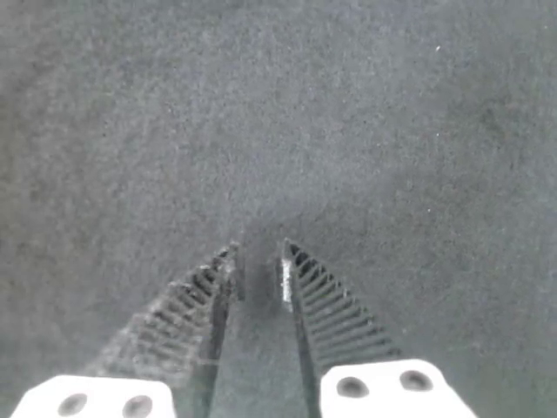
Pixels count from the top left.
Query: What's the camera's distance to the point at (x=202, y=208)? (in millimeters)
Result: approx. 137 mm
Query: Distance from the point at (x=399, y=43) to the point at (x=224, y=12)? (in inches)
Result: approx. 2.5 in
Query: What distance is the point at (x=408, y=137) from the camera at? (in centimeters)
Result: approx. 14.6 cm
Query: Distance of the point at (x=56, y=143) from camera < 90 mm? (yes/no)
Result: no
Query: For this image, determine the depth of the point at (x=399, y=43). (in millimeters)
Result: approx. 144 mm
